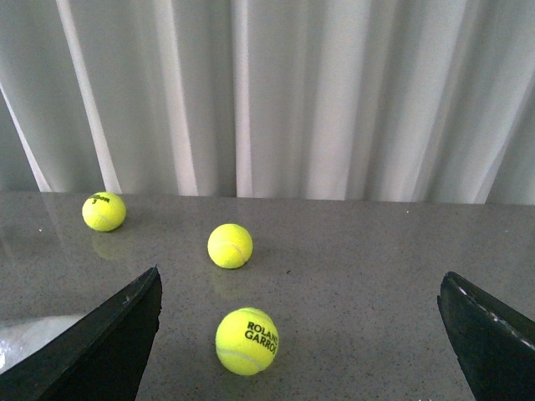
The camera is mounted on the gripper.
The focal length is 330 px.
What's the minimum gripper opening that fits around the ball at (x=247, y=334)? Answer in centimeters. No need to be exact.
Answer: Somewhere near 6 cm.
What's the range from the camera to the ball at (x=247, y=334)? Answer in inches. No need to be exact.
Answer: Looks like 13 in.
